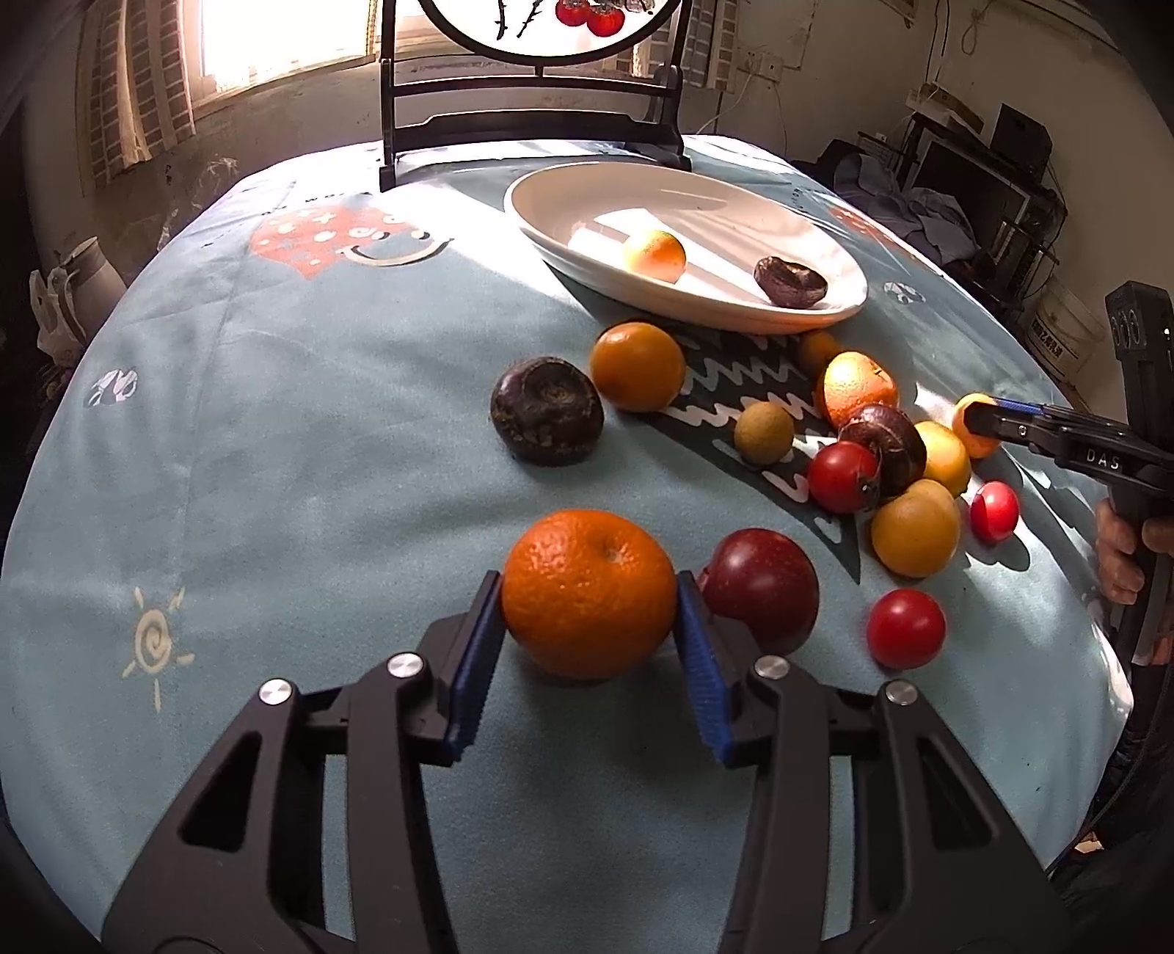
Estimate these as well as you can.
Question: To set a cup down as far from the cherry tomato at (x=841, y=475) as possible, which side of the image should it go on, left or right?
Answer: Left.

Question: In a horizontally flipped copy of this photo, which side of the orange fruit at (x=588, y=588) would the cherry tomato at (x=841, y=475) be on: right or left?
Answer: Left.

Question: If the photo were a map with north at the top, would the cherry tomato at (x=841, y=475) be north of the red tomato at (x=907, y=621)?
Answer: Yes.

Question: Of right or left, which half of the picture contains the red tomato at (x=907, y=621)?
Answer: Right.

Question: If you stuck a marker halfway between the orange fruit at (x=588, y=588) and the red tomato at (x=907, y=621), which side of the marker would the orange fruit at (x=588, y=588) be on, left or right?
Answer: Left.

